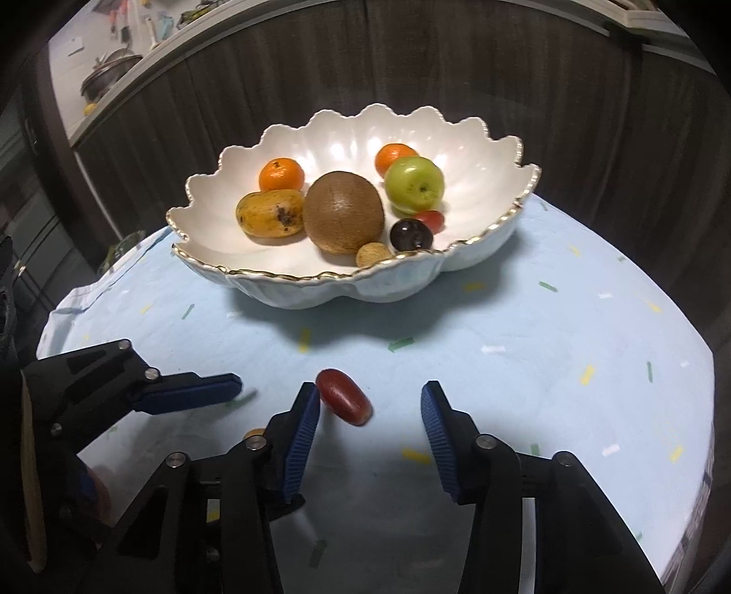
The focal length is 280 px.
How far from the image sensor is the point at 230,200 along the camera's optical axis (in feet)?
0.752

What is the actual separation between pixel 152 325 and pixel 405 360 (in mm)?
207

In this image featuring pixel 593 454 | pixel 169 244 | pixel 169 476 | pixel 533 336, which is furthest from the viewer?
pixel 169 244

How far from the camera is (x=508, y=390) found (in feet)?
0.432

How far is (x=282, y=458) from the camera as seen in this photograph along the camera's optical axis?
0.072 metres

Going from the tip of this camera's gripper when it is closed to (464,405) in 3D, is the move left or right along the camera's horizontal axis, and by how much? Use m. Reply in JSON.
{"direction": "right", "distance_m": 0.047}

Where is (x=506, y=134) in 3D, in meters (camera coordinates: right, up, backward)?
(0.231, 0.304, -0.362)

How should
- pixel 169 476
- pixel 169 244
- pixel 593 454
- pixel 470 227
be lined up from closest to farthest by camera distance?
pixel 169 476
pixel 593 454
pixel 470 227
pixel 169 244

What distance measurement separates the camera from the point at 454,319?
16.3 centimetres

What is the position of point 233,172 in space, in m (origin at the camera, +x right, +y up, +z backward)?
(-0.138, 0.145, -0.235)

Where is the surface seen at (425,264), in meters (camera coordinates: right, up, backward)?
(0.022, 0.020, -0.109)

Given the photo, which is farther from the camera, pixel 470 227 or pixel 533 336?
pixel 470 227

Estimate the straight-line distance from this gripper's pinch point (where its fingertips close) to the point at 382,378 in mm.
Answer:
18

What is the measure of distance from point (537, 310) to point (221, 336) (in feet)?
0.694

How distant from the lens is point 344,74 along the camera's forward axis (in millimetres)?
342

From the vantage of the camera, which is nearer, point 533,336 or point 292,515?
point 292,515

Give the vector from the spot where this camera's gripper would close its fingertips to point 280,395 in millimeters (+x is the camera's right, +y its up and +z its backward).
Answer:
(-50, -8, -15)

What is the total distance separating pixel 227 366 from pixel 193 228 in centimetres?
10.7

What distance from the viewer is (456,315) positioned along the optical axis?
0.165 metres

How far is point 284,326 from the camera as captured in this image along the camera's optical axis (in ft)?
0.569

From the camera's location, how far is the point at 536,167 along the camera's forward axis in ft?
0.447

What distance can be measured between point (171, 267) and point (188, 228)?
0.092m

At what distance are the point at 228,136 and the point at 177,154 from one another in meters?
0.194

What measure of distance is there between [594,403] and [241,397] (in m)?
0.203

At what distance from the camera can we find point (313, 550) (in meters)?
0.093

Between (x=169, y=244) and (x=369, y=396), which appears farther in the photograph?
(x=169, y=244)

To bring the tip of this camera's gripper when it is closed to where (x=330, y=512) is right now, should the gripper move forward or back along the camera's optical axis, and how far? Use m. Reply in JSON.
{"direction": "back", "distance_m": 0.024}
